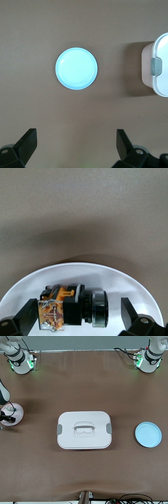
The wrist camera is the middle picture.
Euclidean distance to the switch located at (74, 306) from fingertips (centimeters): 3
